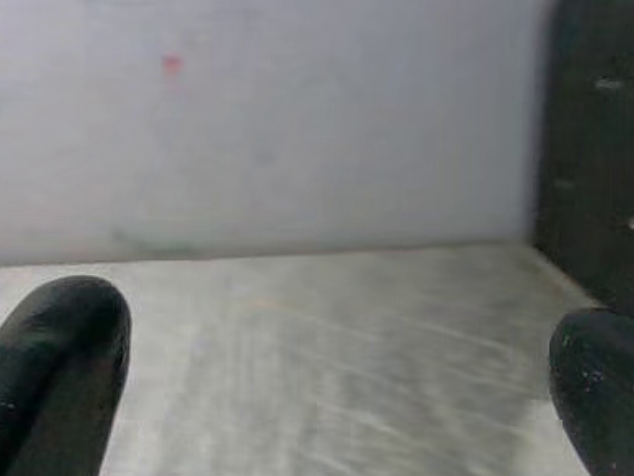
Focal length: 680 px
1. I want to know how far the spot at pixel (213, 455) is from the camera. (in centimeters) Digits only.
75.5
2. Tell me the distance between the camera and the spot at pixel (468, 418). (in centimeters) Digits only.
81.7
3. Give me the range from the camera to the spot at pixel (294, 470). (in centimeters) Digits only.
72.7
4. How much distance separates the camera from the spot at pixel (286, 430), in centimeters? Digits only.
80.0
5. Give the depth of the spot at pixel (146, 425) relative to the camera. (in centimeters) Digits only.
81.2
